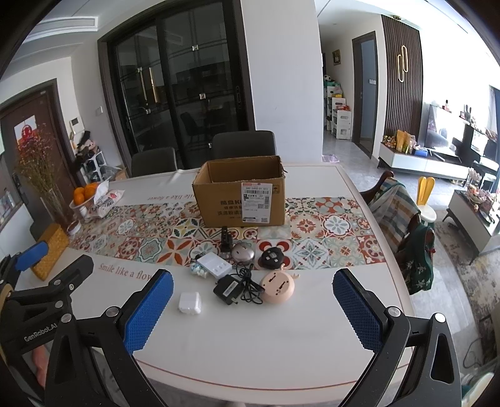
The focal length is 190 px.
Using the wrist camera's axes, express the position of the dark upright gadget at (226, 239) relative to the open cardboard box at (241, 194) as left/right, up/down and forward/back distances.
left: 0.037 m, down: 0.111 m, forward: 0.000 m

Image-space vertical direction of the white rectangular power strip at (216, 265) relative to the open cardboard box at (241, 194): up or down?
down

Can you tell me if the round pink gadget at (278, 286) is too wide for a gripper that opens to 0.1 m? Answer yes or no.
no

